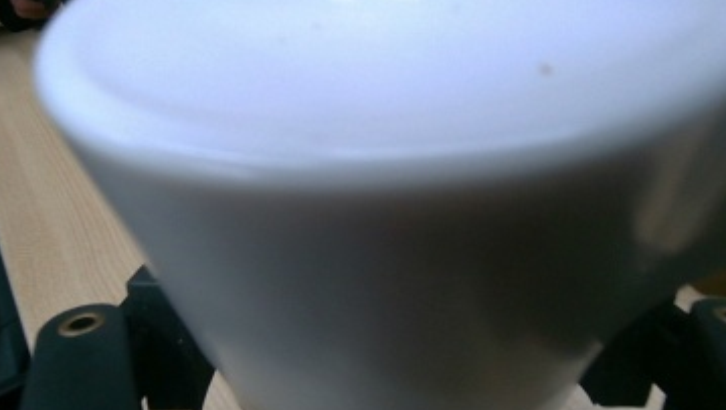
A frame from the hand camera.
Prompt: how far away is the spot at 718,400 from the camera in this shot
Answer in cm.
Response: 5.8

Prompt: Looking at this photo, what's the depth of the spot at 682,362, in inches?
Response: 2.7

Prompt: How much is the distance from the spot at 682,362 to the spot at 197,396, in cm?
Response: 7.6

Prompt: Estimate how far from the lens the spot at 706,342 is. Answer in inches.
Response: 2.5

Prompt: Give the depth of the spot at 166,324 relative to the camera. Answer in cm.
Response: 7.1

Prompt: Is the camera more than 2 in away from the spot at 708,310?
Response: Yep

